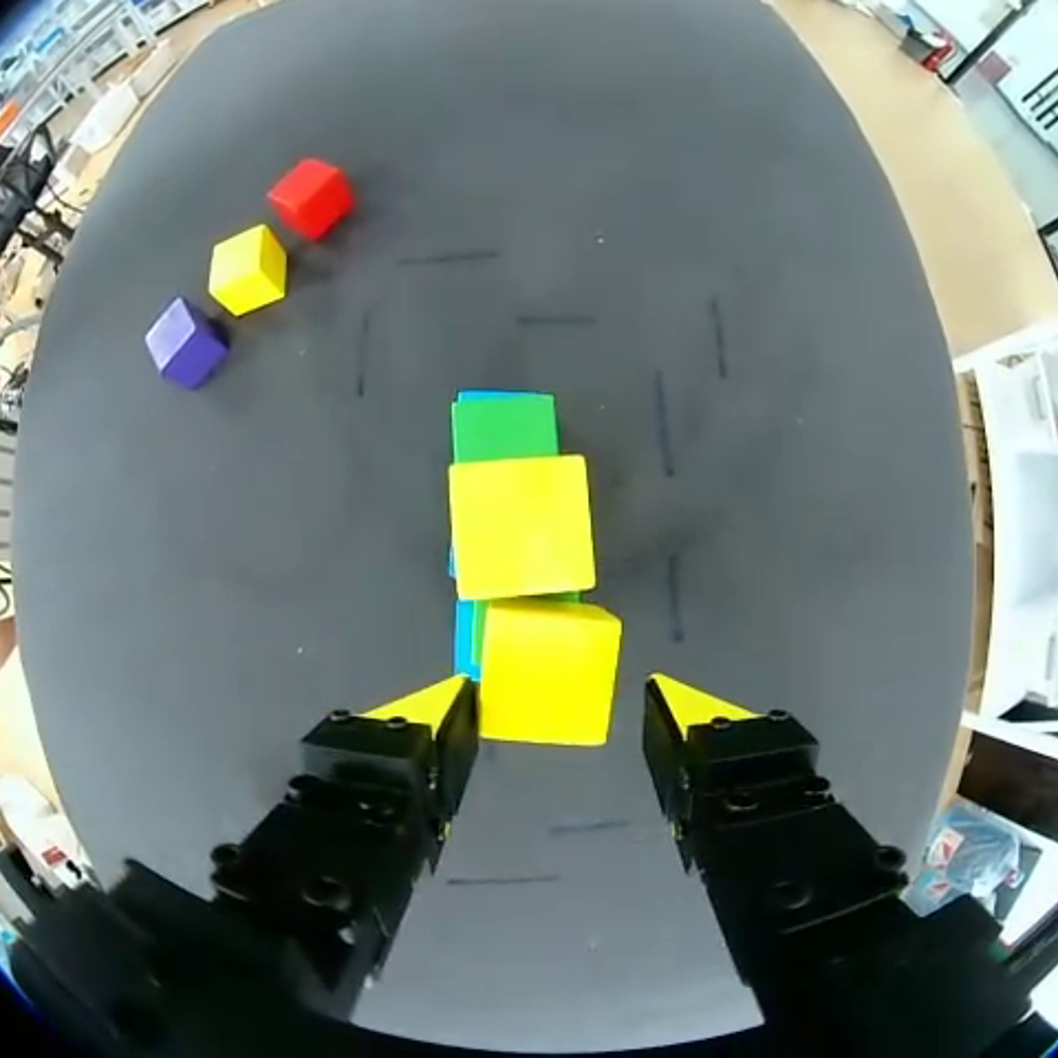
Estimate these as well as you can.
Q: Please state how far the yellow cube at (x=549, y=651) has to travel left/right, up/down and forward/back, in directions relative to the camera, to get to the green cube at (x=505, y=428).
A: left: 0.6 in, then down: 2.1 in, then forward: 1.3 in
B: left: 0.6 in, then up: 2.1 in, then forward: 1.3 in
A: B
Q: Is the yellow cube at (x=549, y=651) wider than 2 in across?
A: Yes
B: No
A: B
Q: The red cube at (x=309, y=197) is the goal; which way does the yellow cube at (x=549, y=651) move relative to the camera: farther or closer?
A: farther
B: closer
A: A
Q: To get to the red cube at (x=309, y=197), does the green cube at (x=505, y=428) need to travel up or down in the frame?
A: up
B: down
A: A
